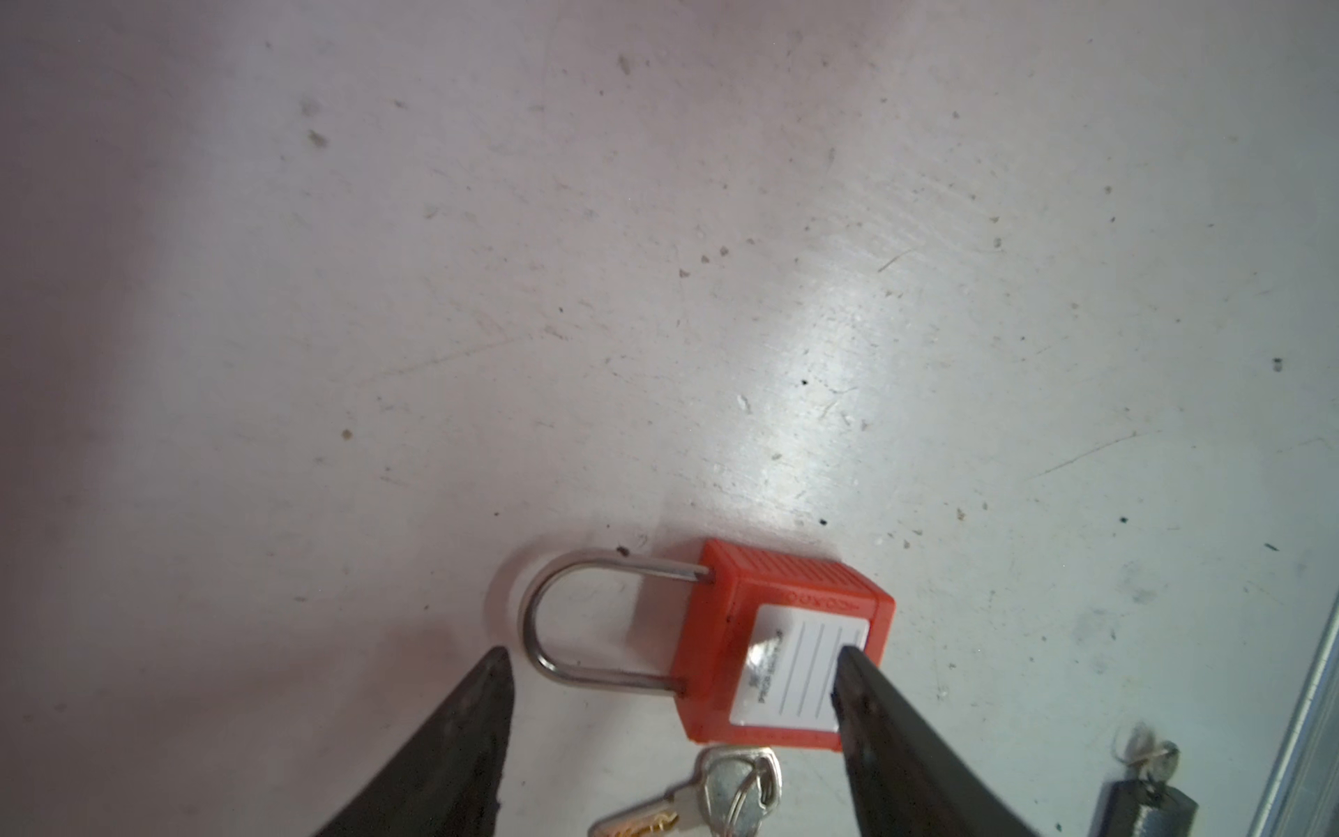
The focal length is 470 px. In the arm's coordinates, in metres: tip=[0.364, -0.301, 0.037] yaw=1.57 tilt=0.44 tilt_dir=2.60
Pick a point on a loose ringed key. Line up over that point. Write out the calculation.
Loose ringed key: pixel (724, 779)
Where the gripper would land: (645, 613)
Error right in the image ≈ 0.022 m
Error up in the image ≈ -0.048 m
Image right, in the arm's axes = (cos(yaw), sin(yaw)) = (cos(1.57), sin(1.57)) = (0.001, 1.000)
Image up, in the arm's axes = (-sin(yaw), cos(yaw)) = (-1.000, 0.001)
Move = error right × image right + error up × image up = 0.022 × (0.001, 1.000) + (-0.048) × (-1.000, 0.001) = (0.048, 0.022) m
New position = tip + move = (0.364, -0.301) + (0.048, 0.022) = (0.412, -0.279) m
Distance to move = √(0.048² + 0.022²) = 0.053 m
Lined up before moving (within 0.02 m)? 0.053 ≥ 0.02, so no
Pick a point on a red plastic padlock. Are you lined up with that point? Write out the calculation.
Red plastic padlock: pixel (754, 600)
Where the gripper would land: (645, 613)
Error right in the image ≈ 0.022 m
Error up in the image ≈ 0.010 m
Image right, in the arm's axes = (cos(yaw), sin(yaw)) = (cos(1.57), sin(1.57)) = (0.001, 1.000)
Image up, in the arm's axes = (-sin(yaw), cos(yaw)) = (-1.000, 0.001)
Move = error right × image right + error up × image up = 0.022 × (0.001, 1.000) + 0.010 × (-1.000, 0.001) = (-0.010, 0.022) m
New position = tip + move = (0.364, -0.301) + (-0.010, 0.022) = (0.354, -0.279) m
Distance to move = √((-0.010)² + 0.022²) = 0.024 m
Lined up (within 0.02 m)? 0.024 ≥ 0.02, so no
